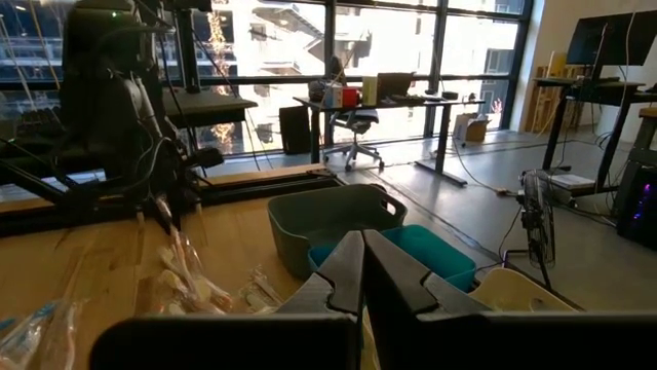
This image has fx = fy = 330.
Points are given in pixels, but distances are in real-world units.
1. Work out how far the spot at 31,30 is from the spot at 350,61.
2.87 m
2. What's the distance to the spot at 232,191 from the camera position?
0.74 m
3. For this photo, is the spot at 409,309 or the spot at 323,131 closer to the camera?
The spot at 409,309
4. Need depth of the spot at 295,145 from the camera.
3.55 m
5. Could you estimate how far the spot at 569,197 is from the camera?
2.70 m
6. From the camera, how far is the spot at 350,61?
3.68 m
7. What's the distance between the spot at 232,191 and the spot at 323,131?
2.95 m
